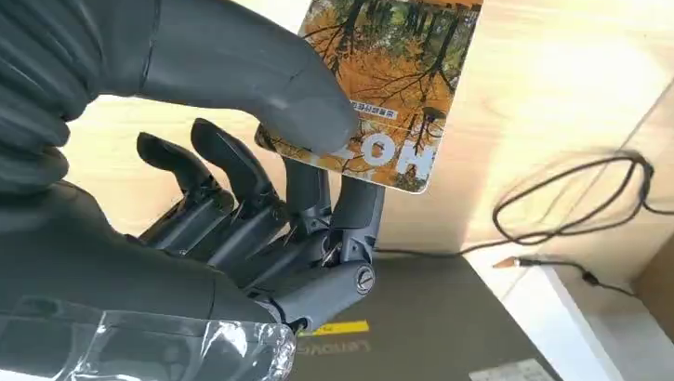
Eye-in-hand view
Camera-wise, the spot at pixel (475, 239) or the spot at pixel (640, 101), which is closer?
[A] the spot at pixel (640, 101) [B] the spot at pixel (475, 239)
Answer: [A]
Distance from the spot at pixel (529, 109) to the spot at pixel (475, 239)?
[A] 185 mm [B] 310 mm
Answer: [A]
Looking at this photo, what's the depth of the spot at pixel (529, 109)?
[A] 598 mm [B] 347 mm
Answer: [B]
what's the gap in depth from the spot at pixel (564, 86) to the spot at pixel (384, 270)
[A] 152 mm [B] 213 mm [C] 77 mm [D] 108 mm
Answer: [D]
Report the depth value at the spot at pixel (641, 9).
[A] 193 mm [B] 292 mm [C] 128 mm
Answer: [B]
